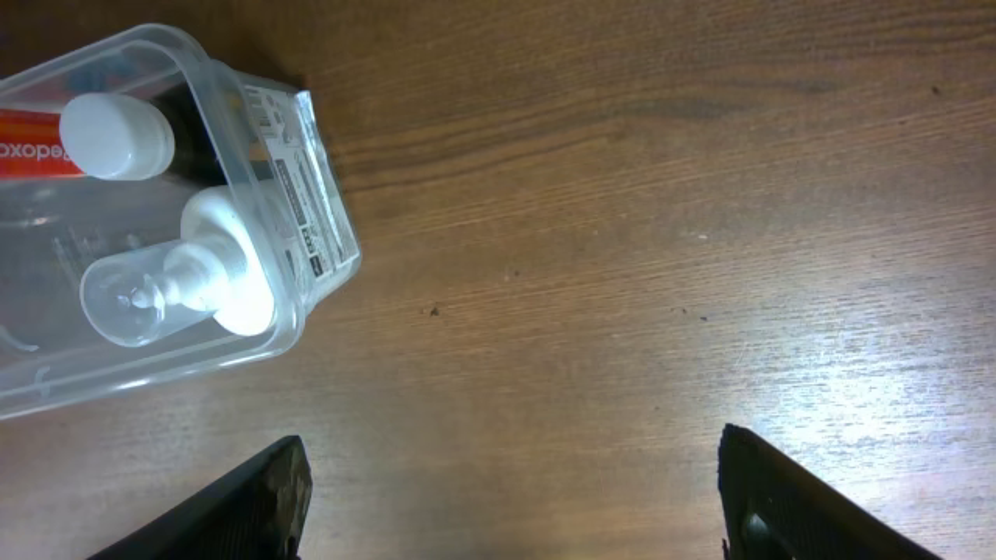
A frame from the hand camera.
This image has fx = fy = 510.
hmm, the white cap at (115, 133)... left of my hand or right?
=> Left.
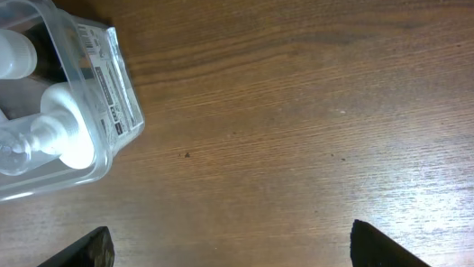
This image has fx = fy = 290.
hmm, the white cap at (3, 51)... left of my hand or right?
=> Left.
